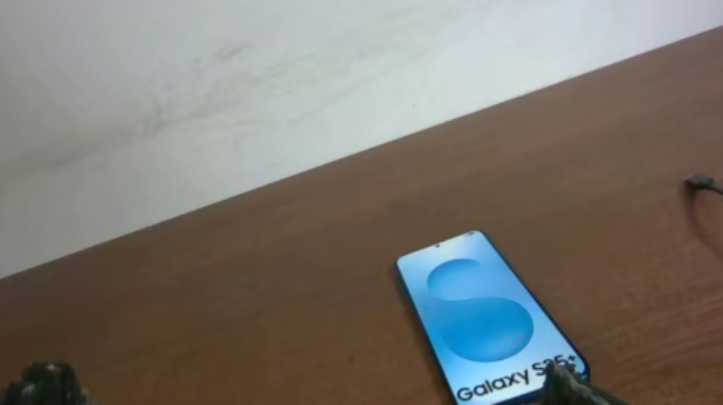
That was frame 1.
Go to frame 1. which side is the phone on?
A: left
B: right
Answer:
B
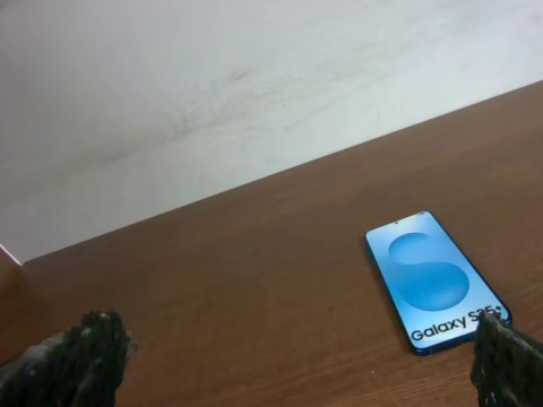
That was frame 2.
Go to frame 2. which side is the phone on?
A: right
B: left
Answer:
A
